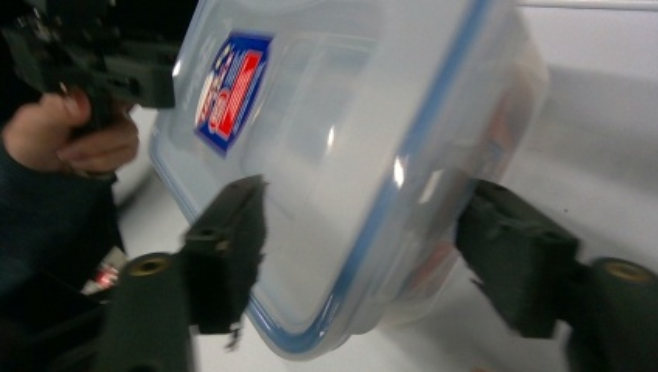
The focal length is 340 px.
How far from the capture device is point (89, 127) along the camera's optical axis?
0.851 ft

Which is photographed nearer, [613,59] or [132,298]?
[132,298]

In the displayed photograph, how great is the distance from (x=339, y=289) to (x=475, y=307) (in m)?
0.075

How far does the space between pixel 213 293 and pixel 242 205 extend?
0.022m

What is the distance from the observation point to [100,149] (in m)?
0.266

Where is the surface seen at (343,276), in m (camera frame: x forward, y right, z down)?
(0.081, 0.004, 0.022)

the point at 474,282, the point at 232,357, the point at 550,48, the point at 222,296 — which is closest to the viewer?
the point at 222,296

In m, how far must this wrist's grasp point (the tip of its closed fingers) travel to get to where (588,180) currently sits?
0.092

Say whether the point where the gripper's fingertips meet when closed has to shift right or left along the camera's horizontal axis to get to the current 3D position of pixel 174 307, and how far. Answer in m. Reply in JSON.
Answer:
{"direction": "left", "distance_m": 0.034}

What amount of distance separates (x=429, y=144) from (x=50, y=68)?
20.7 centimetres

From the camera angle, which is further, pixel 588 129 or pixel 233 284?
pixel 588 129

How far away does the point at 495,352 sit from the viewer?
0.119 m

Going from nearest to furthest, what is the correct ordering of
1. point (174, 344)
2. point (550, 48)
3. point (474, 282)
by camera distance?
point (174, 344), point (474, 282), point (550, 48)

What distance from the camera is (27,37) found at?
19.9 cm

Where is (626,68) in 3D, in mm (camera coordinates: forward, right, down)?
(138, 123, -48)

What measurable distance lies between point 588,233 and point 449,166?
0.077 metres

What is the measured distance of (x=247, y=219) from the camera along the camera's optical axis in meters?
0.081

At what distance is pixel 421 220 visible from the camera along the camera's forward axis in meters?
0.084

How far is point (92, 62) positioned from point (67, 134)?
0.360 feet

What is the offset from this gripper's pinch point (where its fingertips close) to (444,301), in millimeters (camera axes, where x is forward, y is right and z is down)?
(23, 38, 40)

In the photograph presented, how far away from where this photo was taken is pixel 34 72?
18.4 cm

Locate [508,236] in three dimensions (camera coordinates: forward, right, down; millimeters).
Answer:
(73, 39, 11)

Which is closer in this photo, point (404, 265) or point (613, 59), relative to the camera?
point (404, 265)

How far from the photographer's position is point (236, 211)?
0.258 ft

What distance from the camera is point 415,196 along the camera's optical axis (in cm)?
8.0

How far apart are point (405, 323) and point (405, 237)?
2.91 inches

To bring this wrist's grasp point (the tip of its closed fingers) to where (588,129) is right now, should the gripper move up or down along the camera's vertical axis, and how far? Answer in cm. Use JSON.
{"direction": "up", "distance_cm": 2.9}
